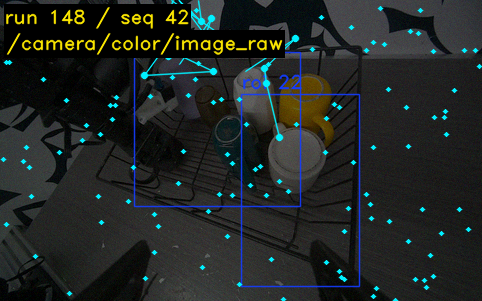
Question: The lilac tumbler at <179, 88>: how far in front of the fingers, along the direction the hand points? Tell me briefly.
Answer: Approximately 34.7 cm.

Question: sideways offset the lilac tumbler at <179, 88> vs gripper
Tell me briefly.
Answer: Just about 11.1 cm to the left.

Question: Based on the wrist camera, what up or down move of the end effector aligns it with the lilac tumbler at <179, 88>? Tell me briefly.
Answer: Around 3.5 cm up, I think.

